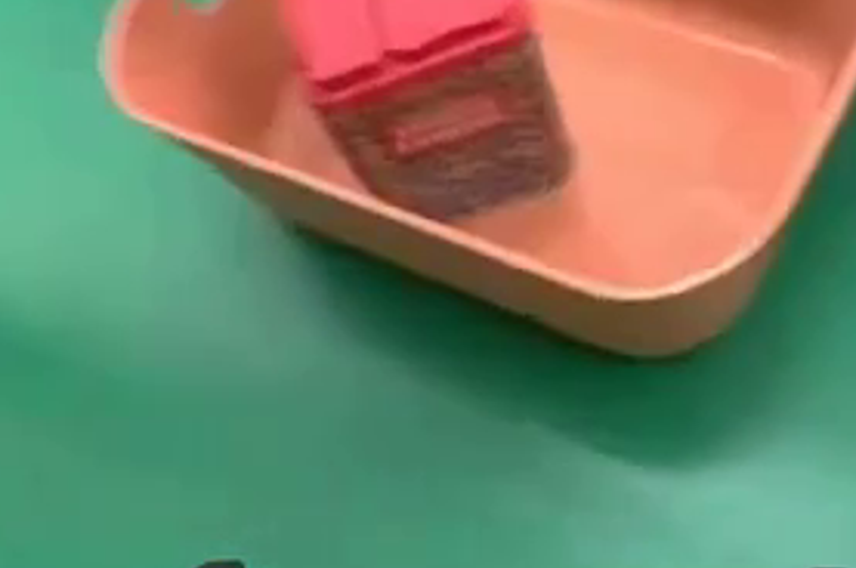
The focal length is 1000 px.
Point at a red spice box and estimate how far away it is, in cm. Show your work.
Pixel: (403, 7)
Edge pixels: (312, 104), (534, 37)
Size in the image = sqrt((534 - 312)^2 + (104 - 37)^2) = 232 px
Actual size ≈ 6.3 cm
Depth = focal length * actual size / size in the image = 1000 * 6.3 / 232 = 27.2 cm
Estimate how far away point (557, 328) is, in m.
0.31
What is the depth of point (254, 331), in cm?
35.4
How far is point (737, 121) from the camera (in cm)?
32.6
